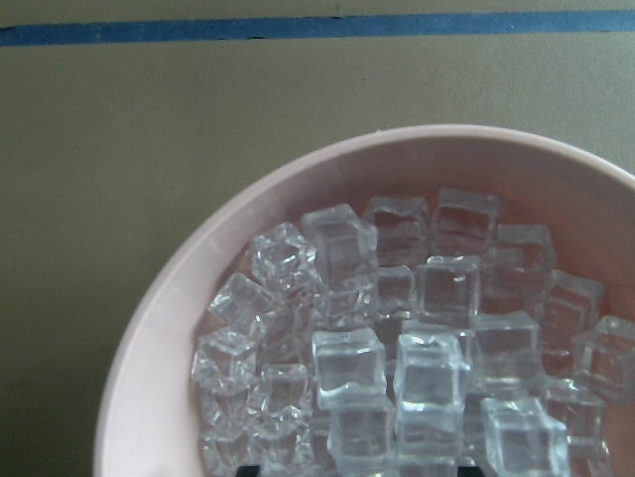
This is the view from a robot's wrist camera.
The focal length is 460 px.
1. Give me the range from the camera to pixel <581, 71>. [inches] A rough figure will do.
about 9 in
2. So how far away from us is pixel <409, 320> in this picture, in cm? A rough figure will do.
about 17 cm
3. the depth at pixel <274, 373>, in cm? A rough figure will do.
about 18 cm
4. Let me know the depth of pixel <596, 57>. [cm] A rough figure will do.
about 23 cm
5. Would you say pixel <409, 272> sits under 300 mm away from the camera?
yes
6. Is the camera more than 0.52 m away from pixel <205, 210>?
no
